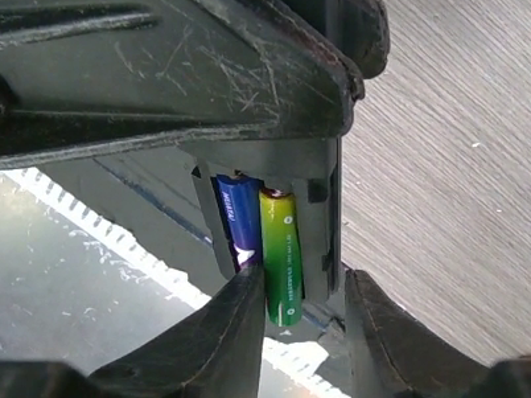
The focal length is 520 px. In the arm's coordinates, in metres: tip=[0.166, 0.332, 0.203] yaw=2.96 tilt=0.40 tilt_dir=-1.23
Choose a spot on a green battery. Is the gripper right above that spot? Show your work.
Green battery: at (280, 246)
Going straight down, the gripper lands at: (304, 272)
Error right in the picture ~ -0.001 m
Error up in the picture ~ 0.019 m
Picture right, in the arm's axes = (cos(yaw), sin(yaw)) = (cos(2.96), sin(2.96)) = (-0.984, 0.181)
Picture up, in the arm's axes = (-sin(yaw), cos(yaw)) = (-0.181, -0.984)
Move = error right * picture right + error up * picture up = -0.001 * (-0.984, 0.181) + 0.019 * (-0.181, -0.984) = (-0.002, -0.019) m
Goal = tip + move = (0.166, 0.332) + (-0.002, -0.019) = (0.164, 0.313) m
Length of the move = sqrt((-0.002)**2 + (-0.019)**2) = 0.019 m
Lined up (within 0.02 m)? 0.019 < 0.02, so yes
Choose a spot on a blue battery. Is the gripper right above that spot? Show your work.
Blue battery: at (237, 189)
Going straight down, the gripper lands at: (304, 272)
Error right in the picture ~ -0.011 m
Error up in the picture ~ 0.035 m
Picture right, in the arm's axes = (cos(yaw), sin(yaw)) = (cos(2.96), sin(2.96)) = (-0.984, 0.181)
Picture up, in the arm's axes = (-sin(yaw), cos(yaw)) = (-0.181, -0.984)
Move = error right * picture right + error up * picture up = -0.011 * (-0.984, 0.181) + 0.035 * (-0.181, -0.984) = (0.004, -0.036) m
Goal = tip + move = (0.166, 0.332) + (0.004, -0.036) = (0.170, 0.296) m
Length of the move = sqrt(0.004**2 + (-0.036)**2) = 0.036 m
Lined up (within 0.02 m)? 0.036 >= 0.02, so no
